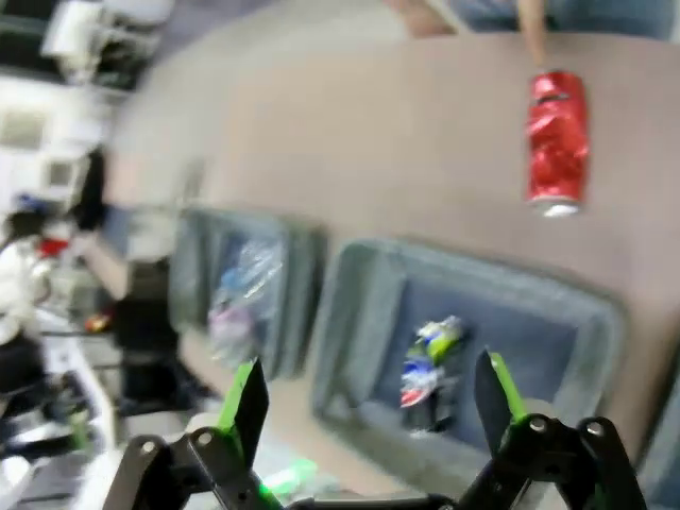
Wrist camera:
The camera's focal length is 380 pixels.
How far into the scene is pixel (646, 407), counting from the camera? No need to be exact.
0.26 metres

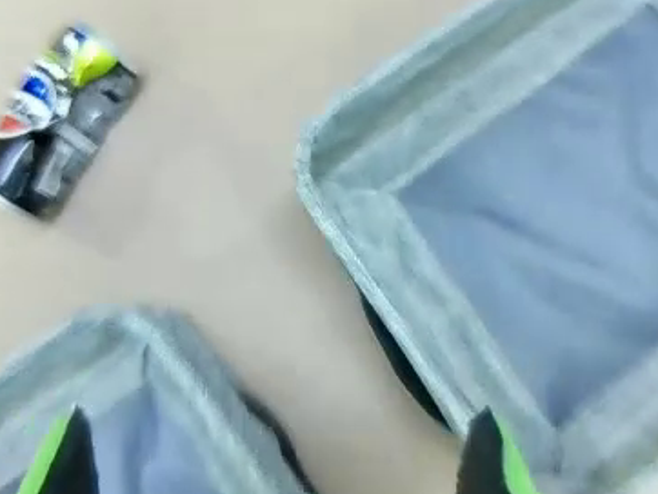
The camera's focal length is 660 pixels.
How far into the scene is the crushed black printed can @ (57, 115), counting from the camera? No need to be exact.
0.34 metres

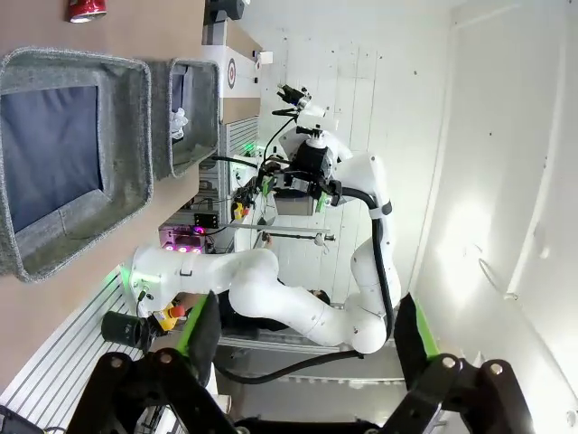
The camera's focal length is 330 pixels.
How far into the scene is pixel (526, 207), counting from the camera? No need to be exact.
1.84 metres

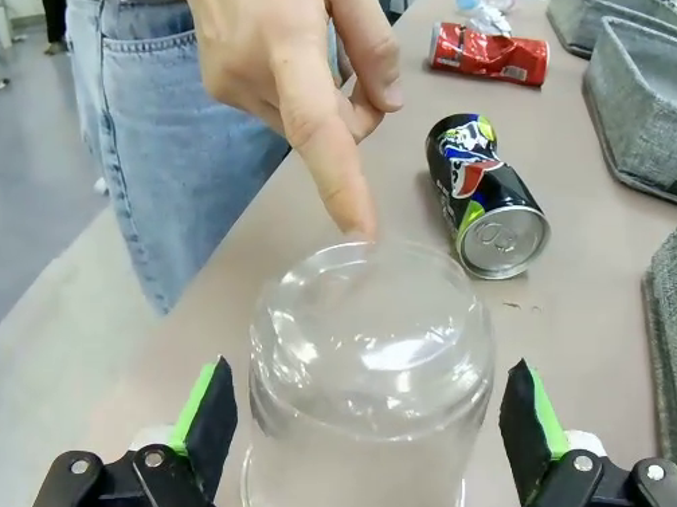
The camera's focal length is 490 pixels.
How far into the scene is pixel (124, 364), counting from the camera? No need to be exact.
1.22 metres

